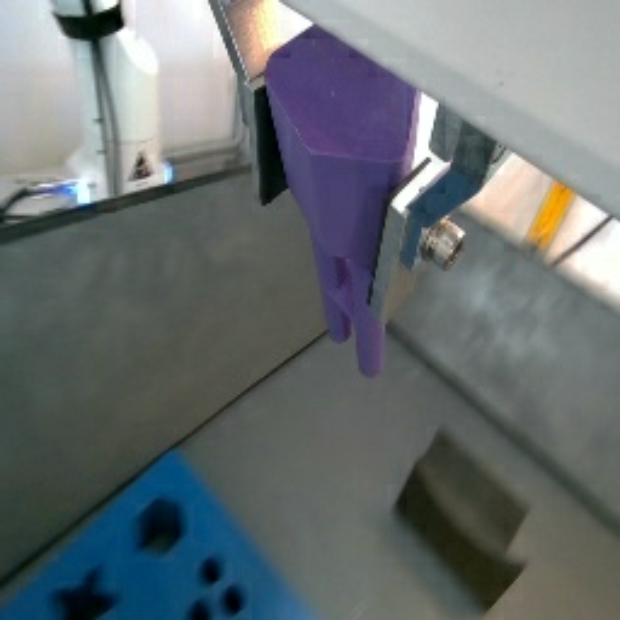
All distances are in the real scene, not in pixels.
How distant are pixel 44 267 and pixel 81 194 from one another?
9.99 inches

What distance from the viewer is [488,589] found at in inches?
15.25

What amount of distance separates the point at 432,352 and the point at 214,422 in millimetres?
360

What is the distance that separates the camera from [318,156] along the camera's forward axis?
0.115 m

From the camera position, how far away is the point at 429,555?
16.63 inches

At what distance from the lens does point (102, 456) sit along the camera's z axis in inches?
15.06

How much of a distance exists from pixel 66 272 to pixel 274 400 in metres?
0.269

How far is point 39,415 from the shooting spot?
34.9 cm

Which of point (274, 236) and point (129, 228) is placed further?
point (274, 236)

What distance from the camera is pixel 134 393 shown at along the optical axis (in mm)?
407

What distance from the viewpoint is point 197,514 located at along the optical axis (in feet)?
1.132

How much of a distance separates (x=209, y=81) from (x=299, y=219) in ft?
1.960

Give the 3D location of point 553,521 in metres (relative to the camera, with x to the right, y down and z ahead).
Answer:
(0.324, 0.203, 0.486)

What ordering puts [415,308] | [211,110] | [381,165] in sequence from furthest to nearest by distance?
[211,110], [415,308], [381,165]

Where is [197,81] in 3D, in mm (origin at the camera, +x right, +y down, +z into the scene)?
(-275, -453, 984)

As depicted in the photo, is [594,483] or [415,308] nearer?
[594,483]

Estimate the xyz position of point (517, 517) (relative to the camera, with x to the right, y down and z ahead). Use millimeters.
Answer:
(254, 182, 445)

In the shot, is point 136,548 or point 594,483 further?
point 594,483

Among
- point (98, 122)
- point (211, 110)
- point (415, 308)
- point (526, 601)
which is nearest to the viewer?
point (526, 601)

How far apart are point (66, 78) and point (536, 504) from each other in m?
1.045

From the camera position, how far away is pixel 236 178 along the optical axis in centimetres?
51.9

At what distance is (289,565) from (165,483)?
0.139 metres

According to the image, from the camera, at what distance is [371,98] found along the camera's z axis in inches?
4.75
